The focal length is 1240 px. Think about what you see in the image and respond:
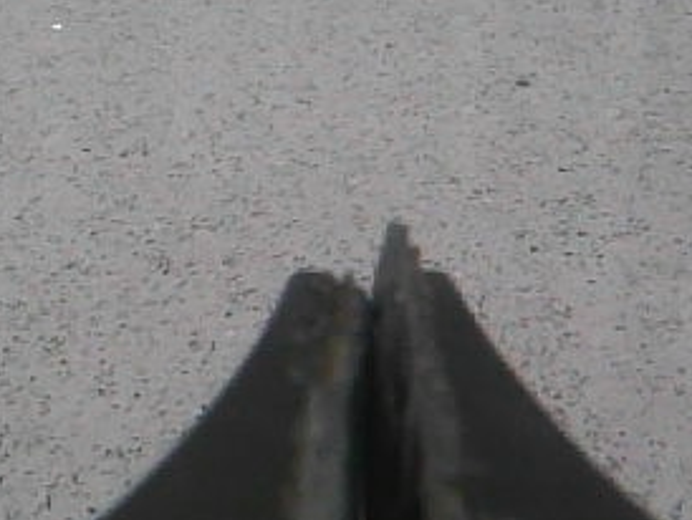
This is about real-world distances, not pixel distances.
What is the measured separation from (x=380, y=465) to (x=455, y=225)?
0.29m

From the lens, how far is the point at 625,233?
15.22 inches

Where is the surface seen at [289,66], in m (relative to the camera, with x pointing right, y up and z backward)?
(-0.022, 0.073, -0.469)

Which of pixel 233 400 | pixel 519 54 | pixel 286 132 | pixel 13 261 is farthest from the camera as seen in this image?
pixel 519 54

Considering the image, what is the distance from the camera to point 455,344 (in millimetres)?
104

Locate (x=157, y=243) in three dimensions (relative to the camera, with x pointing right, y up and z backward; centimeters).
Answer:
(-5.8, 0.5, -39.0)

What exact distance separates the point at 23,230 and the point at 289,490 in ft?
1.08

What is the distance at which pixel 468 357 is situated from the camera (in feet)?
0.34

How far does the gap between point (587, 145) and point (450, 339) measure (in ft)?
1.08

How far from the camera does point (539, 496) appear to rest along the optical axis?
0.269ft

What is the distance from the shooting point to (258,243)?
0.39 m

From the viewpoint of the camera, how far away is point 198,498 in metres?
0.08

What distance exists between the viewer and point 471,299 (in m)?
0.37

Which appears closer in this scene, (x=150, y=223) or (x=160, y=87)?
(x=150, y=223)

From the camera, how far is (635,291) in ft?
1.20

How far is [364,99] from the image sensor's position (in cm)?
45.0

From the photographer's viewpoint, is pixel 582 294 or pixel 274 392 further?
pixel 582 294

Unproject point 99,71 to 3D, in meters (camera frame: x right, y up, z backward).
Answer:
(-0.094, 0.072, -0.471)

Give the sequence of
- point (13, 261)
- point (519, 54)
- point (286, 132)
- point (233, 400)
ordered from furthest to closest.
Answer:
point (519, 54)
point (286, 132)
point (13, 261)
point (233, 400)

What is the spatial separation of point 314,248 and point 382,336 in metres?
0.27

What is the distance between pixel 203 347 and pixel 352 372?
257 millimetres

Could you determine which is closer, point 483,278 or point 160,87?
point 483,278
